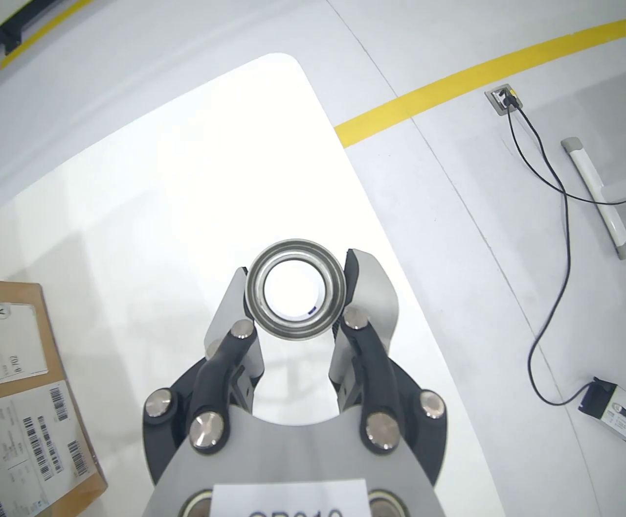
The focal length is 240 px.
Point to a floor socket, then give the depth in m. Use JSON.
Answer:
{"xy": [503, 100], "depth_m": 0.871}

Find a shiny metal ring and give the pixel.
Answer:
(295, 301)

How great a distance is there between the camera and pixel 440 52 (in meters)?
0.92

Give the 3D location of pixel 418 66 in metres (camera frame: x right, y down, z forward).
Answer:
(0.472, -0.814, 0.923)

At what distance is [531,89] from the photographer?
34.14 inches

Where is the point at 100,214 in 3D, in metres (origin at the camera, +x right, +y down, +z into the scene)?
(-0.212, -0.048, 0.237)

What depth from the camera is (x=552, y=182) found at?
790mm

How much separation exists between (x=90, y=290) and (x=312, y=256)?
253mm

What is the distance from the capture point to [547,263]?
0.74m

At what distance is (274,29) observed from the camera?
39.73 inches

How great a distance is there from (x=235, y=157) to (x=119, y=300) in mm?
178

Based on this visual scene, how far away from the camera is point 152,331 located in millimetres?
221

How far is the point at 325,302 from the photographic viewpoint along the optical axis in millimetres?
101

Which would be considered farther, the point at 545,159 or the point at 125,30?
the point at 125,30

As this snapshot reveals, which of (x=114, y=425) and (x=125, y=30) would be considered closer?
(x=114, y=425)

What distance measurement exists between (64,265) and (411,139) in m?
1.01

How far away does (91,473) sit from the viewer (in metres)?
0.22

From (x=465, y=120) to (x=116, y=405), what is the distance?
1230 millimetres
